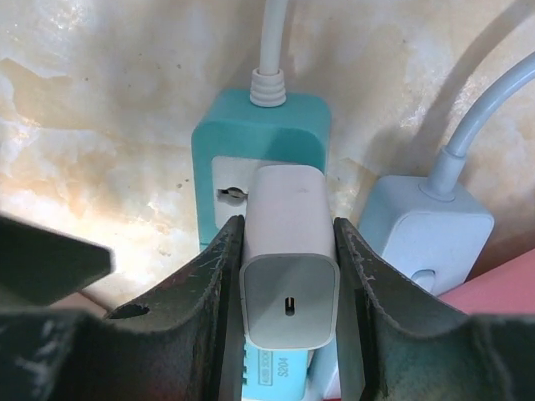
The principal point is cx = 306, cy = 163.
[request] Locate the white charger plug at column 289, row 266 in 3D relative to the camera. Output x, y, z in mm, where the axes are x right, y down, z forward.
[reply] (-4, 27, 114)
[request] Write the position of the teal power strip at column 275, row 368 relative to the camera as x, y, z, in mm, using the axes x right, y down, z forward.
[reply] (-15, 100, 210)
